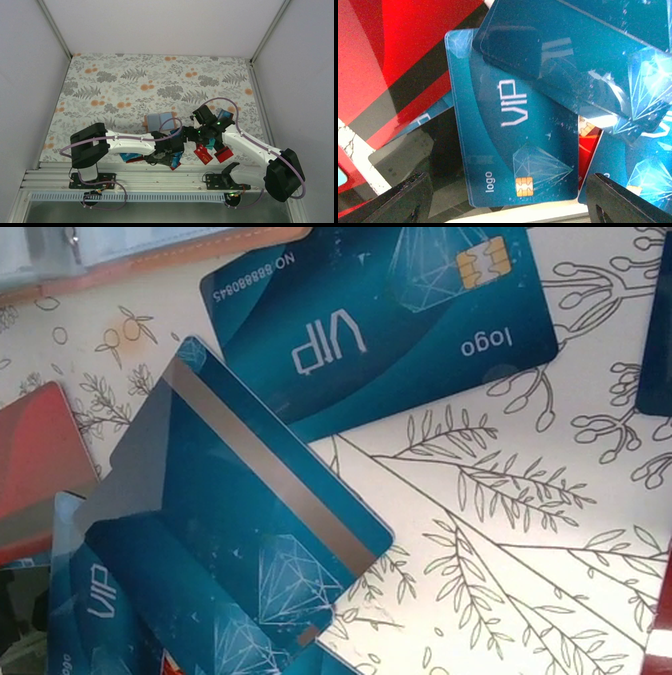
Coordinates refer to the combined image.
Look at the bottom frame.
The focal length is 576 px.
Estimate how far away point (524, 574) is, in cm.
14.5
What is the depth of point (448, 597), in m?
0.16
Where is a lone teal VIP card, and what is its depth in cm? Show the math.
Location: (375, 300)
Edges: (223, 352), (531, 250)
Span in pixels = √((531 - 223)² + (352 - 250)²) = 324 px
Physical span ≈ 8.4 cm
Distance = focal length × physical span / span in pixels = 576 × 8.4 / 324 = 14.9 cm
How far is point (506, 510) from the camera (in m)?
0.14
